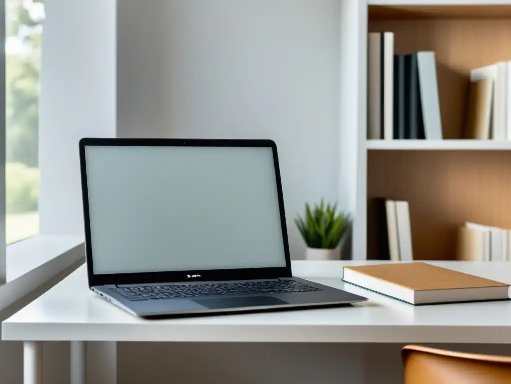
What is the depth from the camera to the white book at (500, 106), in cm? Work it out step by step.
Edges: (501, 62), (501, 140)
Physical span parallel to the image plane ≈ 23.5 cm
Apparent span = 140 − 62 = 78 px
Focal length ≈ 610 px
Distance = focal length × physical span / apparent span = 610 × 23.5 / 78 = 183.8 cm
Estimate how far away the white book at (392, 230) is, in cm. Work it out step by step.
Edges: (389, 200), (395, 261)
Physical span parallel to the image plane ≈ 19.0 cm
Apparent span = √((395 − 389)² + (261 − 200)²) = 61 px
Distance = focal length × physical span / apparent span = 610 × 19.0 / 61 = 190.0 cm
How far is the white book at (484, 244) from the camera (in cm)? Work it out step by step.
Edges: (470, 222), (489, 260)
Physical span parallel to the image plane ≈ 13.0 cm
Apparent span = √((489 − 470)² + (260 − 222)²) = 42 px
Distance = focal length × physical span / apparent span = 610 × 13.0 / 42 = 188.8 cm
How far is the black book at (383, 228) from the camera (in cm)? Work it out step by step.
Edges: (379, 198), (383, 260)
Physical span parallel to the image plane ≈ 19.6 cm
Apparent span = √((383 − 379)² + (260 − 198)²) = 62 px
Distance = focal length × physical span / apparent span = 610 × 19.6 / 62 = 192.8 cm
